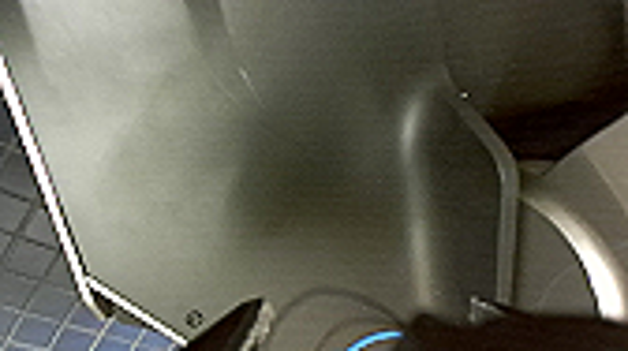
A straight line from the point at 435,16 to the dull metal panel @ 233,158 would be 142 mm long.
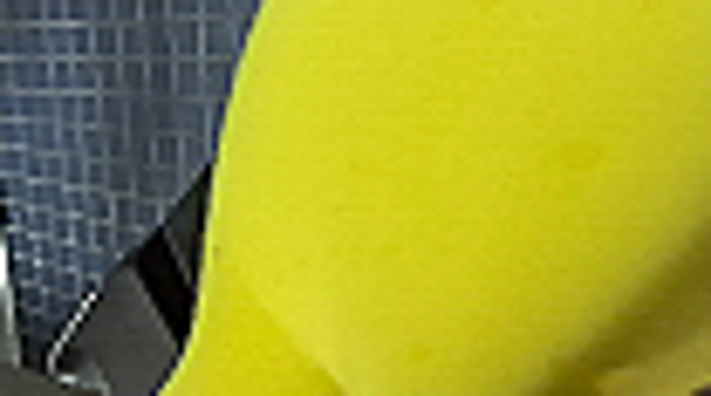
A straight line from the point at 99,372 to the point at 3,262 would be 721 mm long.
